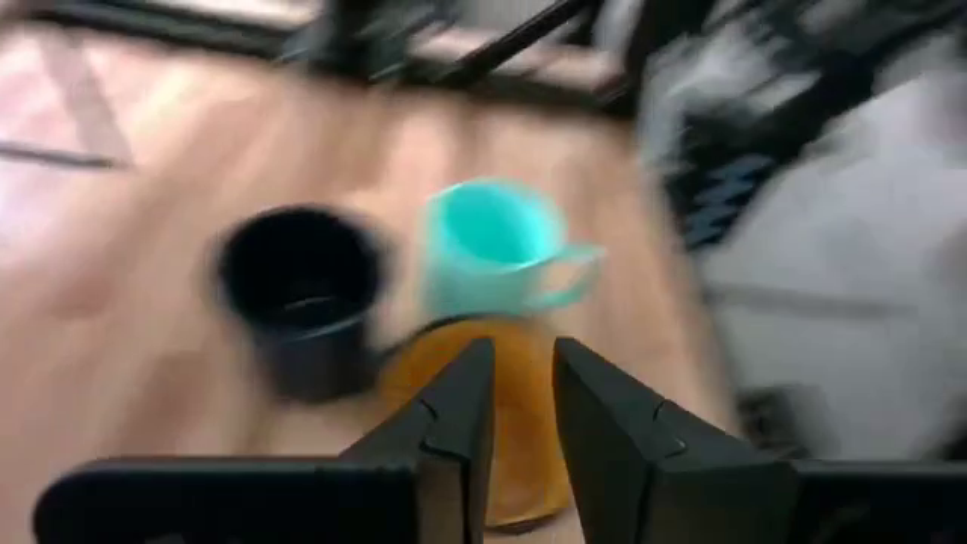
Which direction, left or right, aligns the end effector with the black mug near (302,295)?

Left.

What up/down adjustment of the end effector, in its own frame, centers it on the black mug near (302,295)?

Down 3 inches.

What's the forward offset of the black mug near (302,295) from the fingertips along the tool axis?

About 10 inches.

